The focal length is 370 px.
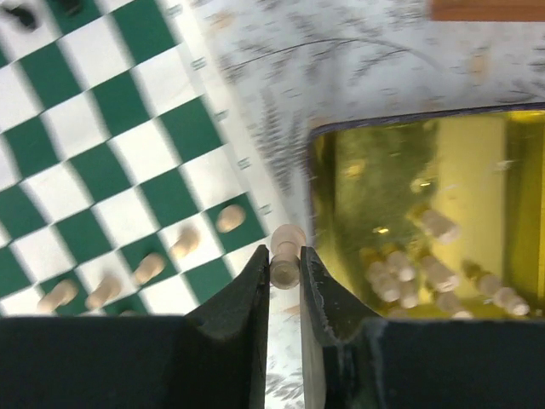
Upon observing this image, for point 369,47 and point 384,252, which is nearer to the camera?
point 369,47

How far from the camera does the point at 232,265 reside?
283mm

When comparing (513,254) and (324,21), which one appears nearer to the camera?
(324,21)

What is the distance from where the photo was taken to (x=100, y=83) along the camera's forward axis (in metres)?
0.260

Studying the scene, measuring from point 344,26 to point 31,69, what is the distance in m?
0.217

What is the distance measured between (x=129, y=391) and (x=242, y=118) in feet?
0.794

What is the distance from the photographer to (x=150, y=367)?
1.24 inches

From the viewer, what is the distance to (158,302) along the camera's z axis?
0.292 meters

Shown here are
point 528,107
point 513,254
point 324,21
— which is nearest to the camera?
point 528,107

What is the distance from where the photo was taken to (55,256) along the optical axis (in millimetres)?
289

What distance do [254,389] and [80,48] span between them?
0.869 feet

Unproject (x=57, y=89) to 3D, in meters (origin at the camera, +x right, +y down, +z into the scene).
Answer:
(-0.150, -0.081, 0.263)

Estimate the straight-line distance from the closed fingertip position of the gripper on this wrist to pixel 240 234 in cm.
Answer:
13.2

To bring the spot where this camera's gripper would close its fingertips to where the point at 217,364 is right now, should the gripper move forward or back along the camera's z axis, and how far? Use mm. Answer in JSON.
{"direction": "back", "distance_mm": 101}

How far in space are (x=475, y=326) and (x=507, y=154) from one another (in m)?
0.267

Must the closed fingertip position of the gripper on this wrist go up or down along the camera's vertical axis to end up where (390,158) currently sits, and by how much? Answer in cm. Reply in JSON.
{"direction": "up", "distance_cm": 5.2}

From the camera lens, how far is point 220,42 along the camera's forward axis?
0.825 feet

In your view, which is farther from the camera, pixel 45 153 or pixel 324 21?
pixel 45 153

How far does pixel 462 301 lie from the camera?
276mm

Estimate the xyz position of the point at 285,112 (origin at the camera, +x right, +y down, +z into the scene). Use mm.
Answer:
(10, -65, 258)

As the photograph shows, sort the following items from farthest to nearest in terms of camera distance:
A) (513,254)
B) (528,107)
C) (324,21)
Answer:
(513,254) > (324,21) > (528,107)

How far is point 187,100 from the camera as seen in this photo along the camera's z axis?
25.9 centimetres

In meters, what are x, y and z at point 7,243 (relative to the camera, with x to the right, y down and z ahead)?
(-0.203, 0.030, 0.289)

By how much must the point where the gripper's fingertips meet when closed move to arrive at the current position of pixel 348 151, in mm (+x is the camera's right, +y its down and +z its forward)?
(48, -57, 108)

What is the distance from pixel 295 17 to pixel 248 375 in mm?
239

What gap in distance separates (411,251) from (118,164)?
0.224m

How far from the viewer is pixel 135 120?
0.264m
